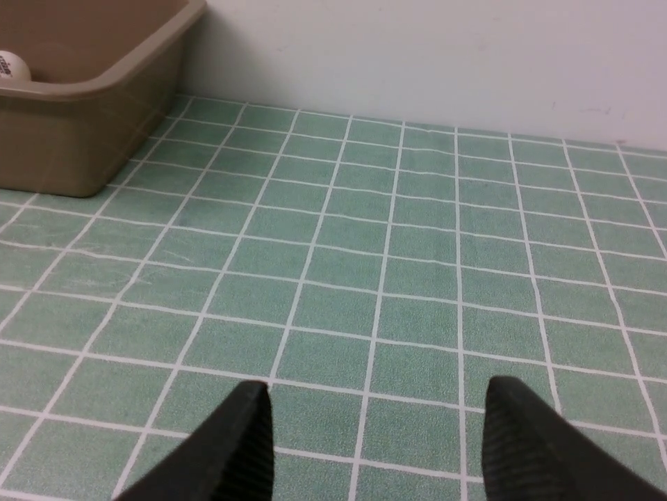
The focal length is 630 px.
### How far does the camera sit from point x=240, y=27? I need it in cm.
57

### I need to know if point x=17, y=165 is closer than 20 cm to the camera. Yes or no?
no

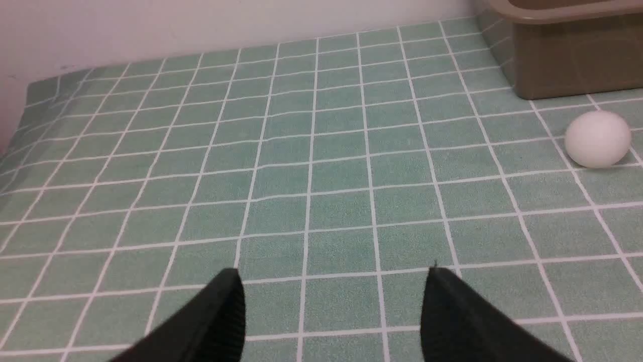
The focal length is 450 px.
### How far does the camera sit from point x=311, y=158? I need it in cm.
37

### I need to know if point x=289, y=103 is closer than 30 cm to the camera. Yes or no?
no

